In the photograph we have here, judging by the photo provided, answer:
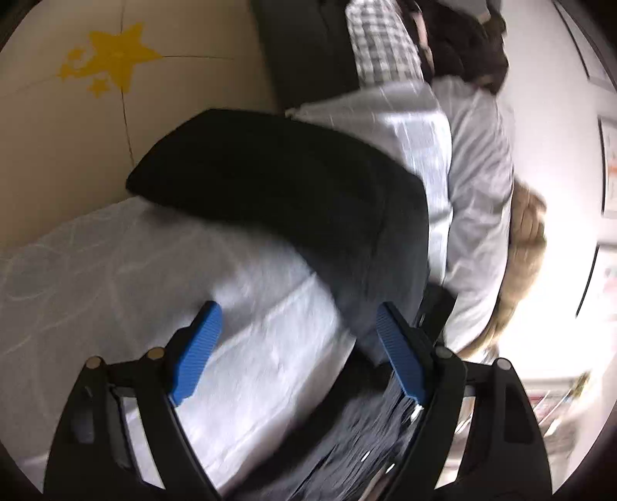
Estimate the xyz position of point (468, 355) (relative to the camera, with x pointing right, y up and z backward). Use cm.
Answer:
(57.9, -37.8, -61.0)

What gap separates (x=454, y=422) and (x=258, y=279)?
11.3cm

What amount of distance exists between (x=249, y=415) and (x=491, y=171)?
0.65m

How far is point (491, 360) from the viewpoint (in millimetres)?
774

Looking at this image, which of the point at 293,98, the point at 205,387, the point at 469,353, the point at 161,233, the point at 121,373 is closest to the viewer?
the point at 121,373

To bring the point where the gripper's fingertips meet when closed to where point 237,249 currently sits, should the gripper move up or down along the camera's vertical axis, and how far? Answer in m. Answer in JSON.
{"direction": "up", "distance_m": 0.033}

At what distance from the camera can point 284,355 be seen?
0.13 metres

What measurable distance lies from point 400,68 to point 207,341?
0.49 meters

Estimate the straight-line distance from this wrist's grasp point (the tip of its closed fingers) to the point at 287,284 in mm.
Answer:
16

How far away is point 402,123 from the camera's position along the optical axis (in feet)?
1.09

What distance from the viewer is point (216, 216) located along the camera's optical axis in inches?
5.27

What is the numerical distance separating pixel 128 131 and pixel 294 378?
16.54 inches

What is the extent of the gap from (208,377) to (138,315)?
45 mm

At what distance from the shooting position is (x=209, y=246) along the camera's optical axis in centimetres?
12.5

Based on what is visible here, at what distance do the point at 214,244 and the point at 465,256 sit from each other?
24.46 inches

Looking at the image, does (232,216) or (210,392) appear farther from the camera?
(232,216)

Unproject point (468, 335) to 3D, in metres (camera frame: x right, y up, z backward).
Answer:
(0.522, -0.279, -0.569)

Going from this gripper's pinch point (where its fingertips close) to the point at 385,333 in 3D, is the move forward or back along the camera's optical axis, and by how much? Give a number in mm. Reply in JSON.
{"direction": "back", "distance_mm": 32}

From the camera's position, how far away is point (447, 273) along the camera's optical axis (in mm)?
565

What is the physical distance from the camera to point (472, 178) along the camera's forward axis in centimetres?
45.4

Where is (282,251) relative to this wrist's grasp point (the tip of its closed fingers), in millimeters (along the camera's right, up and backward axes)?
(-11, 32, -12)

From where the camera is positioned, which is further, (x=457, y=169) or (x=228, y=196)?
(x=457, y=169)

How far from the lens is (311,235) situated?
13.9cm

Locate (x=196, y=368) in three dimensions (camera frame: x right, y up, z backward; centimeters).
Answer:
(-4.0, -4.6, -7.5)

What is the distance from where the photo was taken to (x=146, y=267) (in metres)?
0.11

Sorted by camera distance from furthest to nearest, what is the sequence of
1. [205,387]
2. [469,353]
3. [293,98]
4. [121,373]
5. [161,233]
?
[469,353], [293,98], [161,233], [205,387], [121,373]

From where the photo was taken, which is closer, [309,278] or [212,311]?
[212,311]
